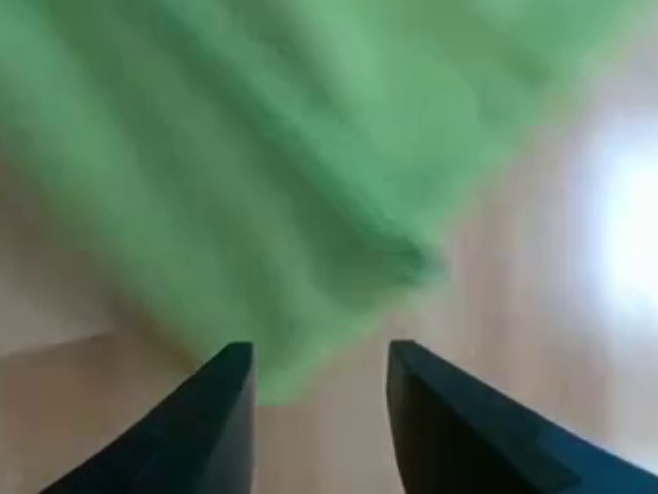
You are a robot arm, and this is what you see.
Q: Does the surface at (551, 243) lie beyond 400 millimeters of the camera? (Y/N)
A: N.
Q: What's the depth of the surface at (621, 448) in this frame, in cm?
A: About 23.5 centimeters from the camera.
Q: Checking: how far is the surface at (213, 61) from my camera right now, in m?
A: About 0.158 meters from the camera.
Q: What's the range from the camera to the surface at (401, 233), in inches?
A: The surface at (401, 233) sits about 7.4 inches away.
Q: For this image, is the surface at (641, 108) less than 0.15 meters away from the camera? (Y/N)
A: N.
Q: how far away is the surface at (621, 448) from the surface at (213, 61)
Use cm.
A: About 19.3 centimeters apart.
